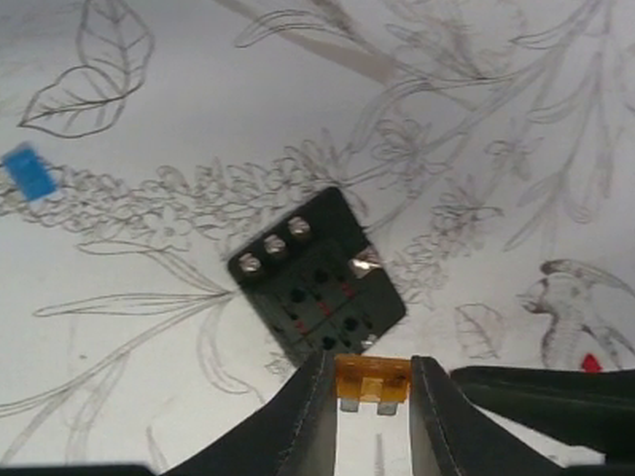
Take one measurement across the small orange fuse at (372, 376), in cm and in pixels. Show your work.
True size ~ 1.2 cm
Edge pixels: (370, 402), (374, 356)
Size in the image = sqrt((374 - 370)**2 + (402 - 356)**2) = 46 px
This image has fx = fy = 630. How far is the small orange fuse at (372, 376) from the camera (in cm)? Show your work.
Distance = focal length * true size / size in the image = 630 * 1.2 / 46 = 16.4 cm
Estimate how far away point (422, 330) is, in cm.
36.7
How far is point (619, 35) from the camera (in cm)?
41.5
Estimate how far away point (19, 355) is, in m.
0.257
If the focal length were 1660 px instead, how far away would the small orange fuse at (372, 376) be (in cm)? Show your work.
Distance = focal length * true size / size in the image = 1660 * 1.2 / 46 = 43.3 cm
